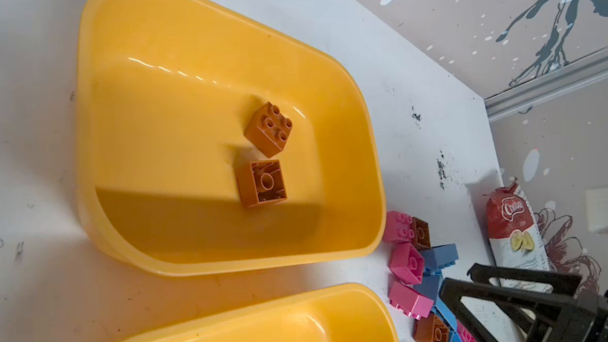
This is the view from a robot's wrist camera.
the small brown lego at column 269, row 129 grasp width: 3.6 centimeters
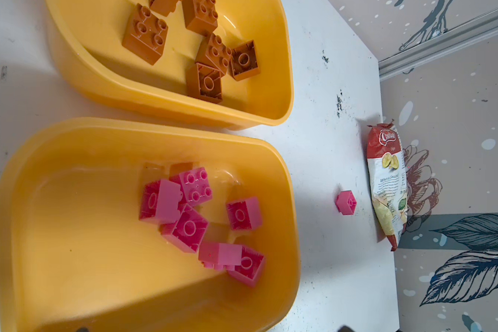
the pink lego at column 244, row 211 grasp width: 3.8 centimeters
